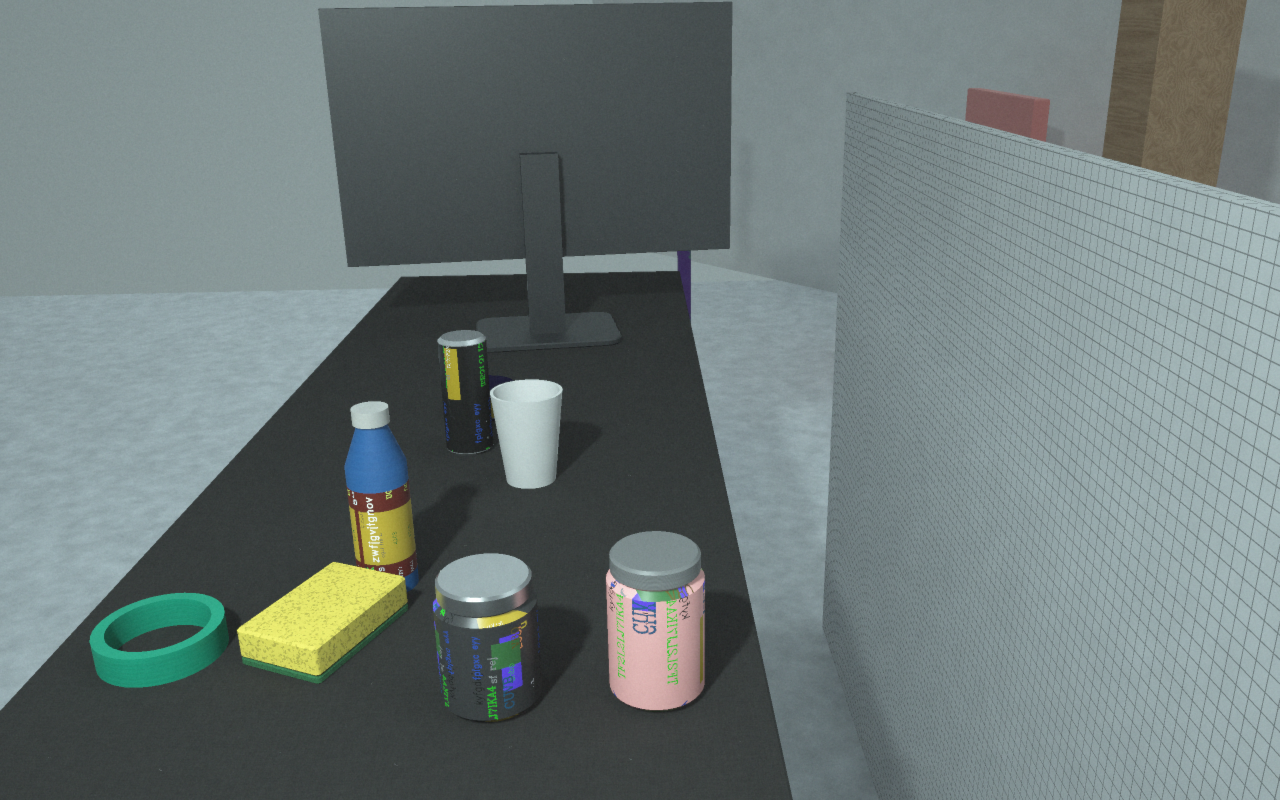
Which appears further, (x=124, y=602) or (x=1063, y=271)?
(x=1063, y=271)

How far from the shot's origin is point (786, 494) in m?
2.998

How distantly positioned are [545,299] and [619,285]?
0.374 meters

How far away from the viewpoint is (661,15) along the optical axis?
1498 millimetres

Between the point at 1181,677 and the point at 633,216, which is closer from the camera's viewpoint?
the point at 1181,677

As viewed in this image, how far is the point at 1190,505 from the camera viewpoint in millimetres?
766

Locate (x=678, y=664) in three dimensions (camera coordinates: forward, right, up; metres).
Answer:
(0.707, 0.026, -0.180)

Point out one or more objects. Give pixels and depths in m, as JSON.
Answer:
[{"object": "can", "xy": [465, 392], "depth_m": 1.139}, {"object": "sponge", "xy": [323, 622], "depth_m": 0.783}]

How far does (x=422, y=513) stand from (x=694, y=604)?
415 millimetres

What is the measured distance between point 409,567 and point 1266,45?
12.376ft

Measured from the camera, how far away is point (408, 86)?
147.9 cm

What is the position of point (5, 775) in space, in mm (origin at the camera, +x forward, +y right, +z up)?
(673, -411, -243)

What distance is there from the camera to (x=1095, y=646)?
93.1 cm

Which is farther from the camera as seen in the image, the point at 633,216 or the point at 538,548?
the point at 633,216

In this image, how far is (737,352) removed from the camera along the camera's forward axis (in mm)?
4321

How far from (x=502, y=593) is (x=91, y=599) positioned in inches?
87.74

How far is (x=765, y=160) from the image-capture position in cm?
541.9

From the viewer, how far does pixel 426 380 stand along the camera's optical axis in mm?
1426
